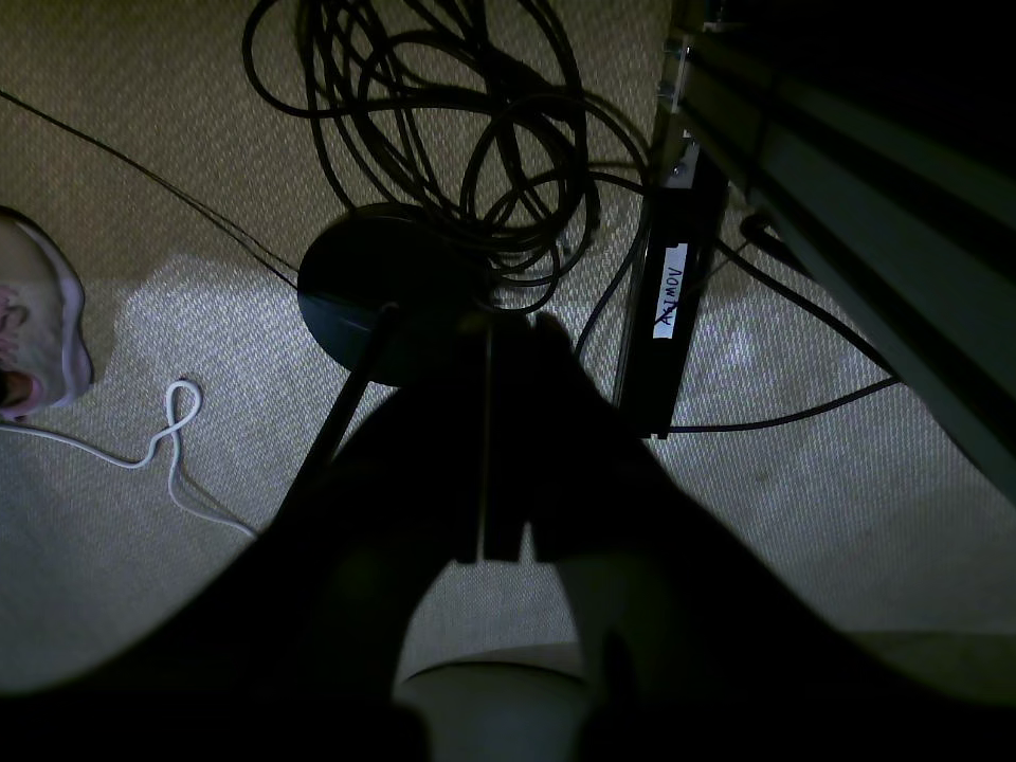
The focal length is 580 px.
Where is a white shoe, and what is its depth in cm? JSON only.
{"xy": [34, 308], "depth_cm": 80.3}
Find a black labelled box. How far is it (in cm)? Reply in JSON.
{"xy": [669, 308], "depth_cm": 75.7}
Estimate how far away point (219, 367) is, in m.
0.874
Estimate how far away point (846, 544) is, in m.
0.991
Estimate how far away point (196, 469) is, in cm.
99.1
